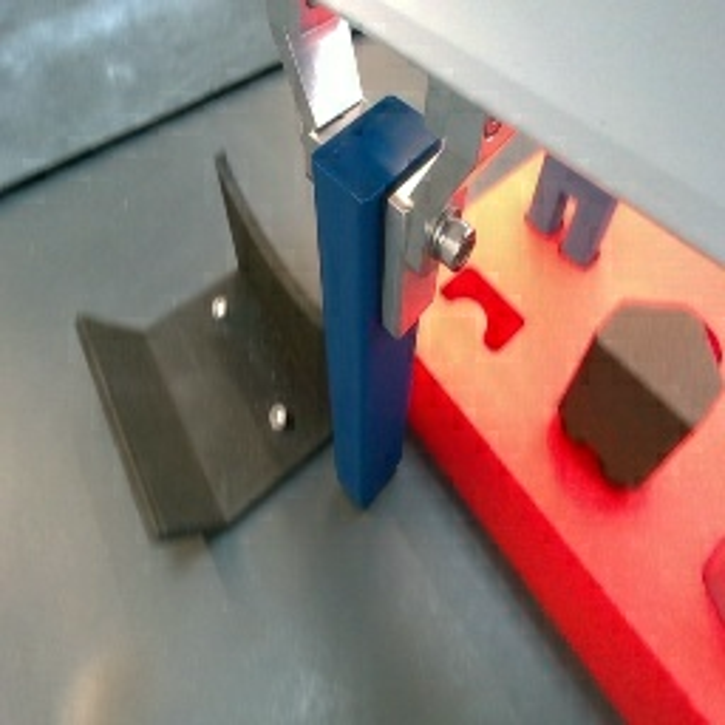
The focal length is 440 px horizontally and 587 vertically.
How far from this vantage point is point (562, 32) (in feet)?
0.207

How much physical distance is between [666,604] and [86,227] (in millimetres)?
395

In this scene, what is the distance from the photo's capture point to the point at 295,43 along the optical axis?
121 millimetres

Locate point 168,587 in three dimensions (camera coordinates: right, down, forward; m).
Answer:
(-0.094, 0.085, 0.222)

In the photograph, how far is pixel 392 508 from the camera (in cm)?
23.9

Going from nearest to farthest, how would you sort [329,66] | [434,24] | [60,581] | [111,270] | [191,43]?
[434,24]
[329,66]
[60,581]
[111,270]
[191,43]

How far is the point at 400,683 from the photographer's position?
202 mm

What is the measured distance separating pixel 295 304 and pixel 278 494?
7.9cm

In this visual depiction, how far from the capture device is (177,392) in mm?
263

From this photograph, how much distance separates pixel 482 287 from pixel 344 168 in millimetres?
145

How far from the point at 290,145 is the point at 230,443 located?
0.219 meters

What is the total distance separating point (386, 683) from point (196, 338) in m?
0.186

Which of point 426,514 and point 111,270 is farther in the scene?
point 111,270

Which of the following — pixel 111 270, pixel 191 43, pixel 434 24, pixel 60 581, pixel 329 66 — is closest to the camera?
pixel 434 24

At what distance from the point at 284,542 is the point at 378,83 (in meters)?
0.337

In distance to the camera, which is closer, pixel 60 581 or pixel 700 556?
pixel 700 556

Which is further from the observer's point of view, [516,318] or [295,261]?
[295,261]

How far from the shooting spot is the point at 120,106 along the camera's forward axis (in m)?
0.377

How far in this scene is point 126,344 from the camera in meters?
0.263

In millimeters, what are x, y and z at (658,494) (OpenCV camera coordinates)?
(130, 42, 187)

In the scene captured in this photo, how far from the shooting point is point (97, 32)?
370 mm

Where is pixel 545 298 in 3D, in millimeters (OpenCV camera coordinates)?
(103, -26, 237)

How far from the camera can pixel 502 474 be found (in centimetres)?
19.9
